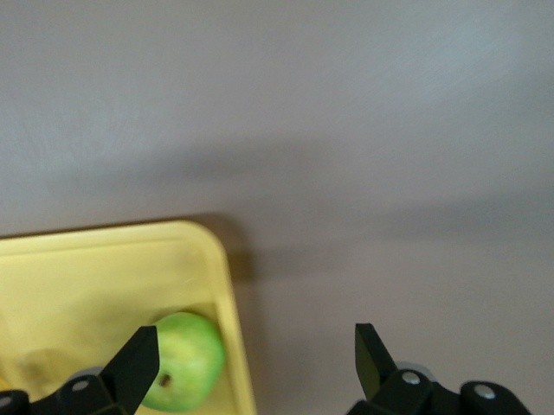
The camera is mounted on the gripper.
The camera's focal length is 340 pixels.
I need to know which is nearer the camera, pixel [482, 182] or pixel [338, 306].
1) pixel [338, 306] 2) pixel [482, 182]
2
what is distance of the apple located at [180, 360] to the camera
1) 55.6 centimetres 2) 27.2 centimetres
2
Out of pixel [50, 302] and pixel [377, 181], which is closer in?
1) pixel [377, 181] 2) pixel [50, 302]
1
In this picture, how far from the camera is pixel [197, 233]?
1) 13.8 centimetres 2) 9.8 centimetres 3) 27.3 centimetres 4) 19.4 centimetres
3
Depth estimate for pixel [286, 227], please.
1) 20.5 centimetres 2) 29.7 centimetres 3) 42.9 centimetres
2
